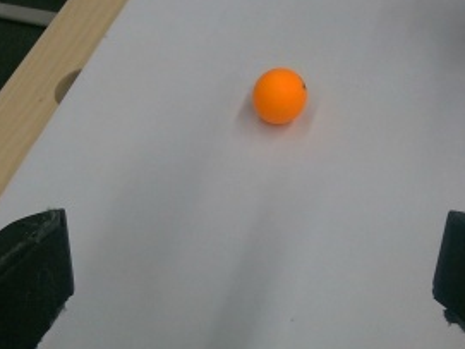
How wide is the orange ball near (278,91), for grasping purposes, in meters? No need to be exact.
0.04 meters.
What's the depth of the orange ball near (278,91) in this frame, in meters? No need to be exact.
0.26 meters.
